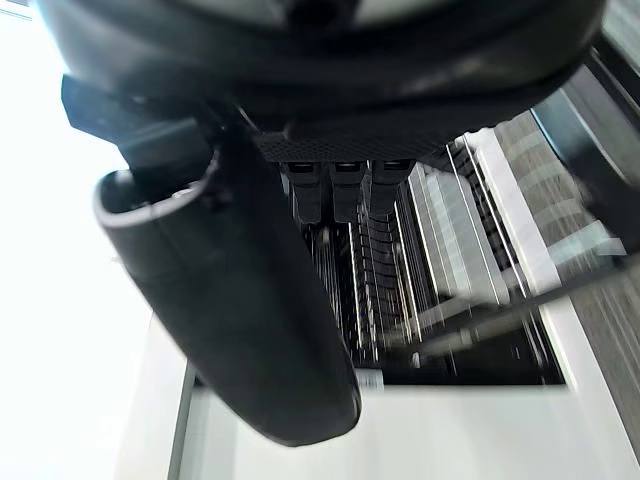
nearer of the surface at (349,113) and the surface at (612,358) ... The surface at (349,113).
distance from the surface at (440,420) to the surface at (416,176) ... 17.1 in.
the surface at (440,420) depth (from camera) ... 14.8 in.
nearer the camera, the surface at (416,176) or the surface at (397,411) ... The surface at (397,411).
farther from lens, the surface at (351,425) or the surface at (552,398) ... The surface at (552,398).
